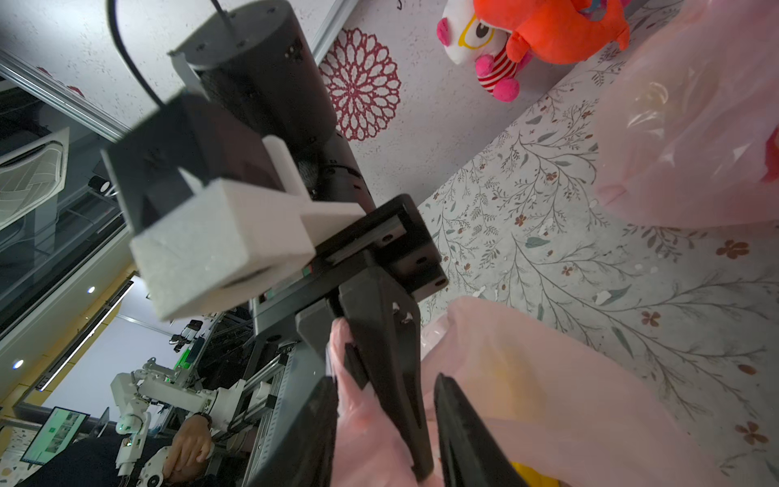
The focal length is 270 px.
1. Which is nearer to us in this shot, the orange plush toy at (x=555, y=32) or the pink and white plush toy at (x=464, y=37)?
orange plush toy
